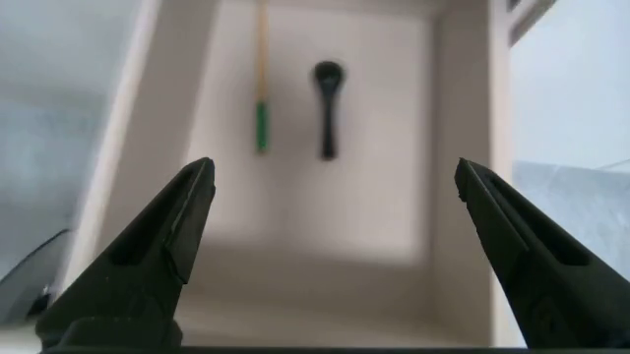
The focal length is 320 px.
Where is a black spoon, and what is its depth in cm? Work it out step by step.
Location: (329, 72)
Edges: (327, 61), (337, 154)
Span in pixels = √((337 - 327)² + (154 - 61)²) = 94 px
True span ≈ 13.2 cm
Distance from the camera = focal length × true span / span in pixels = 320 × 13.2 / 94 = 44.9 cm
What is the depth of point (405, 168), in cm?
43.5
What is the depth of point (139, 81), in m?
0.304
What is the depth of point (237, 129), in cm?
44.0
